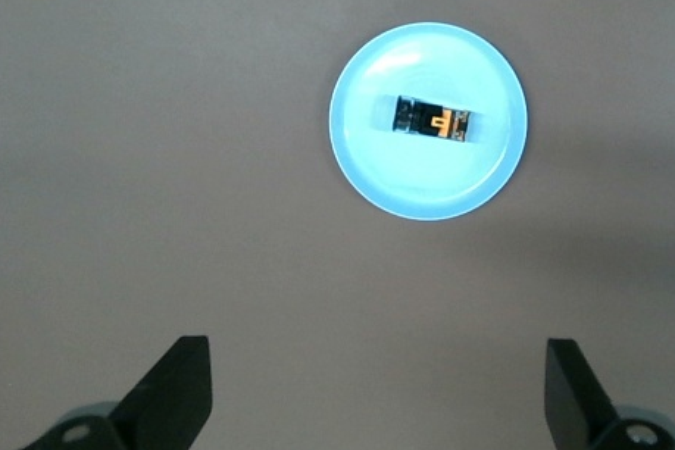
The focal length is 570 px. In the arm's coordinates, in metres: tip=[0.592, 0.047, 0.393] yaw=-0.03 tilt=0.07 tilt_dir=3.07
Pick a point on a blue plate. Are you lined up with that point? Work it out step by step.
Blue plate: at (416, 177)
Where the gripper would land: (431, 183)
Offset right in the image ~ -0.014 m
Offset up in the image ~ 0.007 m
Image right, in the arm's axes = (cos(yaw), sin(yaw)) = (cos(-0.03), sin(-0.03)) = (1.000, -0.030)
Image up, in the arm's axes = (-sin(yaw), cos(yaw)) = (0.030, 1.000)
Move = offset right * image right + offset up * image up = -0.014 * (1.000, -0.030) + 0.007 * (0.030, 1.000) = (-0.014, 0.007) m
New position = tip + move = (0.592, 0.047) + (-0.014, 0.007) = (0.578, 0.054) m
Distance to move = sqrt((-0.014)**2 + 0.007**2) = 0.016 m
Lined up (within 0.02 m)? 0.016 < 0.02, so yes
